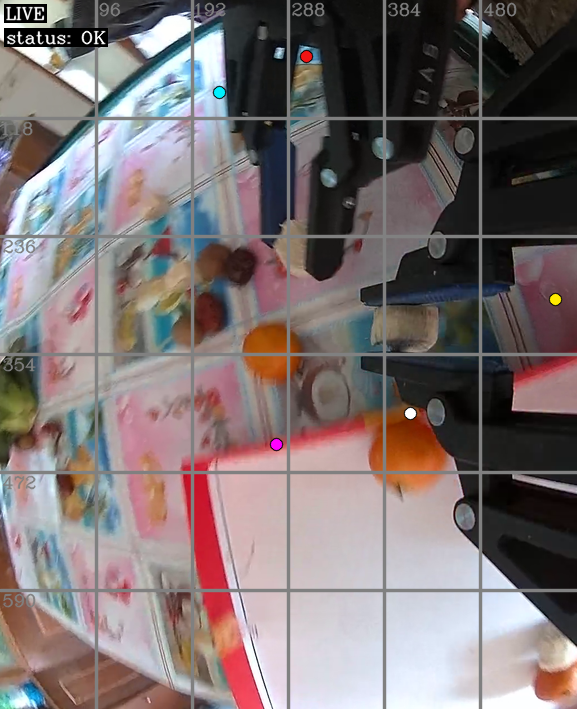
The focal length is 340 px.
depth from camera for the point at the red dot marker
~22.6 cm
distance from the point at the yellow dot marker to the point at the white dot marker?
~9.9 cm
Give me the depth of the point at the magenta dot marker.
~16.3 cm
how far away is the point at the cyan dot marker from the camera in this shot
~27.2 cm
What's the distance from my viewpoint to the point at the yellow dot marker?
~13.4 cm
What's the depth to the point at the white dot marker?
~13.8 cm
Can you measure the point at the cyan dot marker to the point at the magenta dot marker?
~33.8 cm
